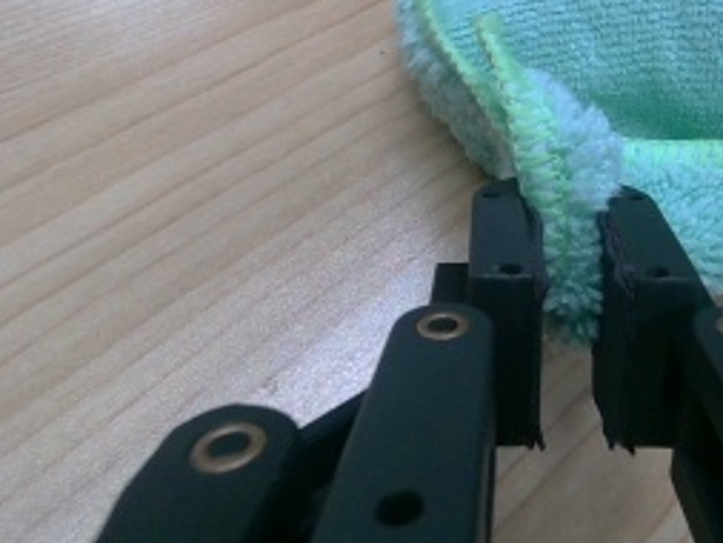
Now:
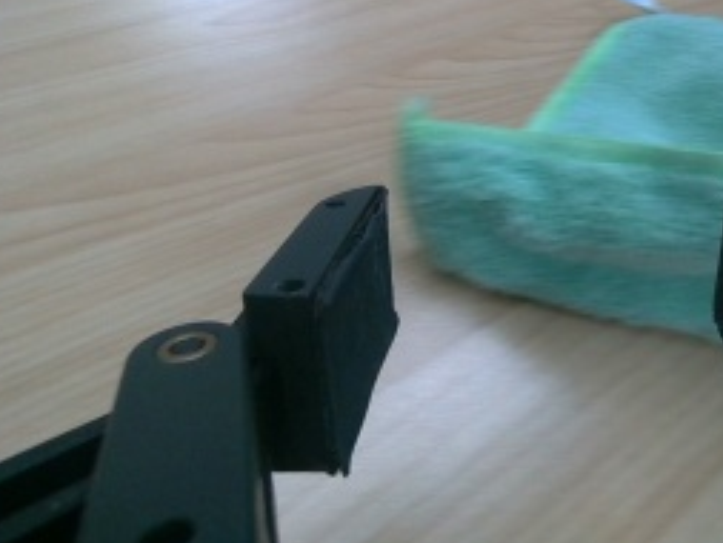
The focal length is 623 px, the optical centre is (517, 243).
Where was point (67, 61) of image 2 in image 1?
out of view
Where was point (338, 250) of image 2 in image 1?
on the gripper
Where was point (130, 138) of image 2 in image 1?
out of view
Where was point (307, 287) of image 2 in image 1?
on the gripper
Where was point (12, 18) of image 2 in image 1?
out of view
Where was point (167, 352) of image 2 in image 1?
on the gripper
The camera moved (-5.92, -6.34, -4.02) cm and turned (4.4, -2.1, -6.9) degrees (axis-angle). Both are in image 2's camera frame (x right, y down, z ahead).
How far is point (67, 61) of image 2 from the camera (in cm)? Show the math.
Match in image 1: out of view, so can't triangulate
Estimated depth ~ 21.3 cm
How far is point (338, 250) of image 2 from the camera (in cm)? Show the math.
Match in image 1: it moves with the camera, so can't triangulate
Estimated depth ~ 7.6 cm
